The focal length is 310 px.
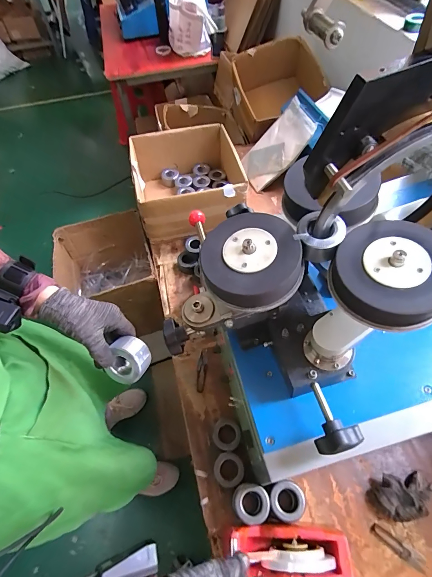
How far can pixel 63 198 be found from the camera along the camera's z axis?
2250 millimetres

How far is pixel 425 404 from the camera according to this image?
48.2 cm

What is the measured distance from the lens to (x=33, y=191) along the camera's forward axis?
223.4 cm

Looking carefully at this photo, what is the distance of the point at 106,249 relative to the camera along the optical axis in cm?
113.2

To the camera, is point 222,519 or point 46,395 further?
point 222,519

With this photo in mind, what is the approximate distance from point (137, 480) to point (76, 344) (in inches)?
13.27

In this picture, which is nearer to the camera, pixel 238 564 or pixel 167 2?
pixel 238 564

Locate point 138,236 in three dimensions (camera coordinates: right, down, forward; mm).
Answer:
(-282, -188, 1115)

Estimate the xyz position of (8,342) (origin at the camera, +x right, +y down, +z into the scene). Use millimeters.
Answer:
(-290, 76, 429)

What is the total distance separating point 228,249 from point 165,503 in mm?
1067

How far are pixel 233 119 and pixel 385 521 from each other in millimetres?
1433

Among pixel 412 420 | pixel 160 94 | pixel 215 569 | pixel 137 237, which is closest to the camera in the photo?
pixel 215 569

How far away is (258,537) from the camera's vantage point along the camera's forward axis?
528 mm

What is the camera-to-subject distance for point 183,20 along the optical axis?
1453 mm

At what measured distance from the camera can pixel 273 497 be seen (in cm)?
54.6

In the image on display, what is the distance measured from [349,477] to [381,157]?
0.609 metres

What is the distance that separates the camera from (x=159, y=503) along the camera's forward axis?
1086 millimetres

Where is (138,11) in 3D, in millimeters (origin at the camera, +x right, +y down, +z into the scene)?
(-404, -1450, 1616)

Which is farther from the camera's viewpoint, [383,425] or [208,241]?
[383,425]

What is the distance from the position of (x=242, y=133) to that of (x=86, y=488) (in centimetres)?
133.0

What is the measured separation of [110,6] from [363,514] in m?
2.994

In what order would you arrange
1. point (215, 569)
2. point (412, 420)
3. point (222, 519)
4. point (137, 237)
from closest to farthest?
point (215, 569), point (412, 420), point (222, 519), point (137, 237)

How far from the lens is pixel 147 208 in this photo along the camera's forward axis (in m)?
0.841
